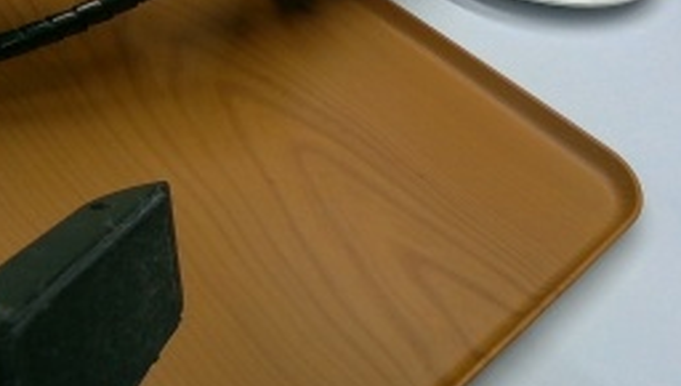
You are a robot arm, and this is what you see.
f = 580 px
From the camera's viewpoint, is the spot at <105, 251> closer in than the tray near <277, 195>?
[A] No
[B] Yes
[B]
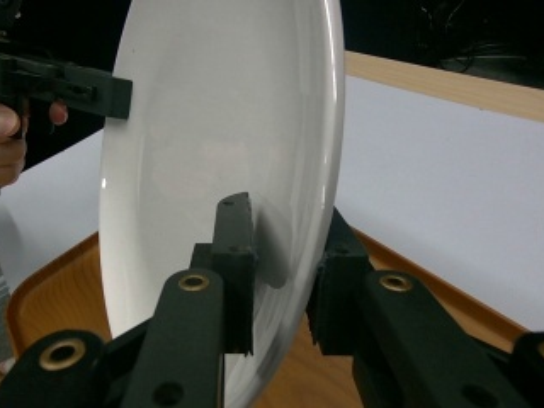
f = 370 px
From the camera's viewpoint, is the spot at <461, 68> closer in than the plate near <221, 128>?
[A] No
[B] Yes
[A]
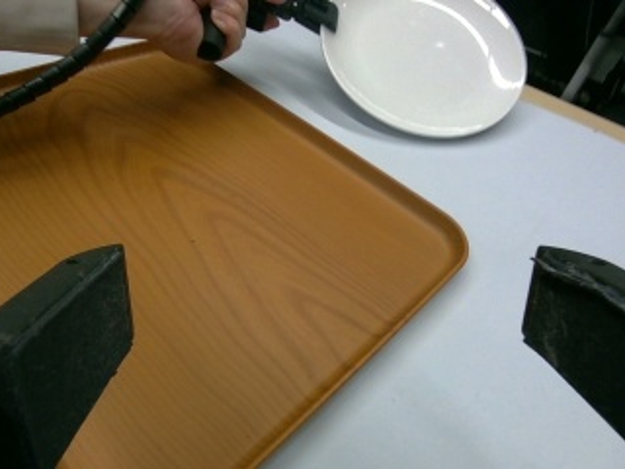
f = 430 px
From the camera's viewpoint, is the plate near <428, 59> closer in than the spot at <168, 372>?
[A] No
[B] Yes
[A]
